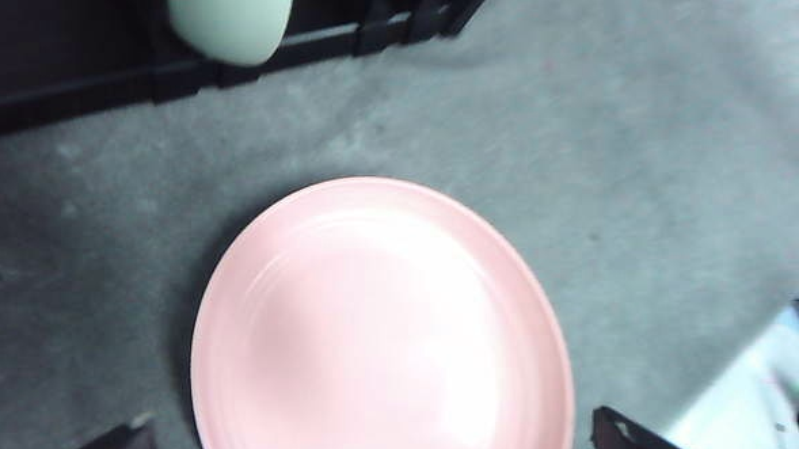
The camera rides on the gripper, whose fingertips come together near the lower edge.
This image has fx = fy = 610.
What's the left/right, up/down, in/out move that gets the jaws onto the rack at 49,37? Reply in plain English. Travel 0.162 m left, 0.077 m up and 0.224 m forward.
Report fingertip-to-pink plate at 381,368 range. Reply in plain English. My estimate: 0.199 m.
